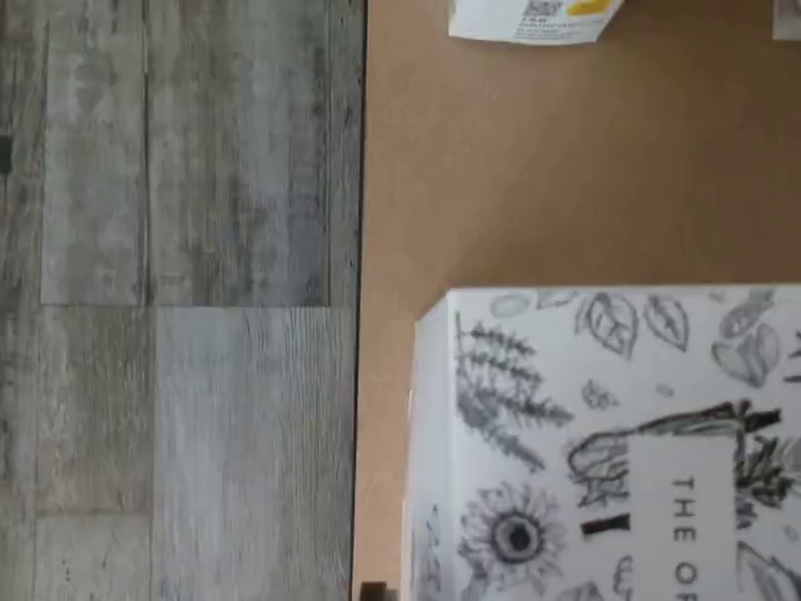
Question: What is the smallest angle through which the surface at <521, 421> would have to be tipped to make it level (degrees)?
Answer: 8

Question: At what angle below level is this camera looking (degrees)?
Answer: 87

